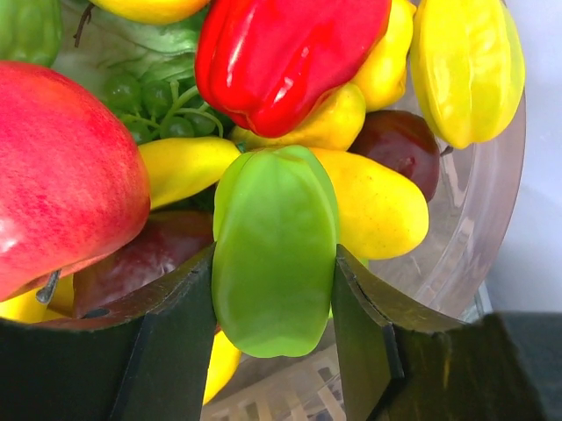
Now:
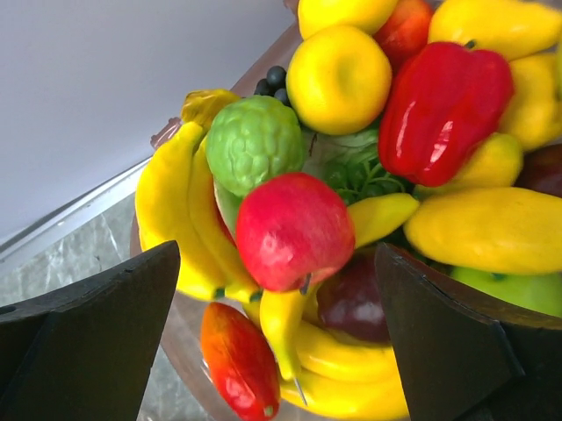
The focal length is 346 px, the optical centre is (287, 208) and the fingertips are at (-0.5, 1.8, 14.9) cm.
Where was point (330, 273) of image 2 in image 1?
[101, 257]
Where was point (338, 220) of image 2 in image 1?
[124, 173]
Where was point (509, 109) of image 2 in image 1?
[372, 53]
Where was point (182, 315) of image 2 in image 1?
out of view
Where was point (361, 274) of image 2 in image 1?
[149, 254]
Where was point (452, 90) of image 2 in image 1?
[320, 0]
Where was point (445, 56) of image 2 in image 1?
out of view
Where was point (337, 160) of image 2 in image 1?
[128, 66]
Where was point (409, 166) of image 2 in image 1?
[241, 101]
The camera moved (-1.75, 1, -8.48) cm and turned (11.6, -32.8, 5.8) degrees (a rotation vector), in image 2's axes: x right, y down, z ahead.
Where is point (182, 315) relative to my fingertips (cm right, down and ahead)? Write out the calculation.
Same point in image 1: out of view, so can't triangulate
Estimated depth ≈ 32.5 cm
Right of the camera = (x − centre x) × depth ÷ focal length = (182 − 287) × 32.5 ÷ 346 = -9.9 cm
Down from the camera = (y − centre y) × depth ÷ focal length = (315 − 208) × 32.5 ÷ 346 = 10.1 cm
From the fingertips = (right, down, depth) − fingertips = (-9.9, 10.1, 32.5) − (-0.5, 1.8, 14.9) = (-9.4, 8.3, 17.6) cm
Between the fingers? no
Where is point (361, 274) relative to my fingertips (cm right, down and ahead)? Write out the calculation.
Same point in image 1: (149, 254)
Lens distortion: small
Without the rotation = (149, 254) rotated by (-11.6, 32.8, -5.8) degrees = (362, 329)
Disparity in y = 329 − 274 = 55 px
Pixels from centre = 329 − 208 = 121 px
Depth = (focal length × move down − pixels from centre × move ahead) ÷ disparity = (346 × 1 − 121 × (-8.48)) ÷ 55 = (346 − (-1026.08)) ÷ 55 = 1372.08 ÷ 55 = 24.9 cm
Right of the camera = (x − centre x) × depth ÷ focal length = (361 − 287) × 24.9 ÷ 346 = 5.3 cm
Down from the camera = (y − centre y) × depth ÷ focal length = (274 − 208) × 24.9 ÷ 346 = 4.7 cm
From the fingertips = (right, down, depth) − fingertips = (5.3, 4.7, 24.9) − (-0.5, 1.8, 14.9) = (5.8, 2.9, 10.0) cm
Between the fingers? no
